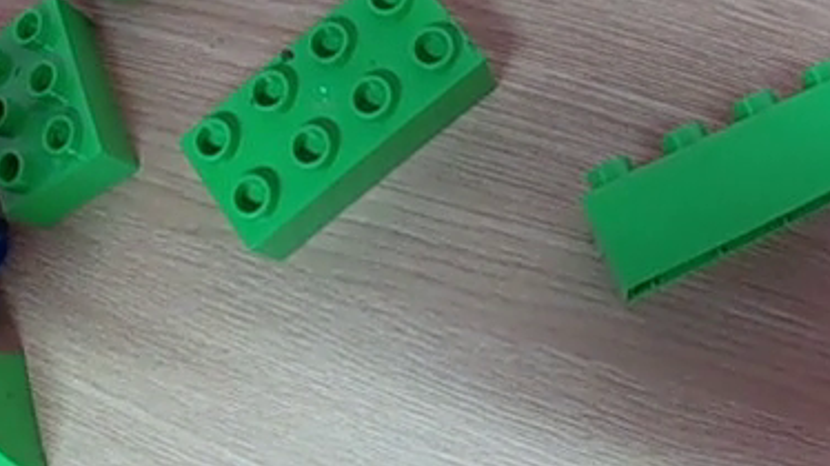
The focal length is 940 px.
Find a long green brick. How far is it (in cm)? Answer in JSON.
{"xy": [724, 189], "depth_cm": 16.7}
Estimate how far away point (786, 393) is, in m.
0.19
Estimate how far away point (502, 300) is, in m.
0.20
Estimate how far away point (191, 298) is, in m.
0.21
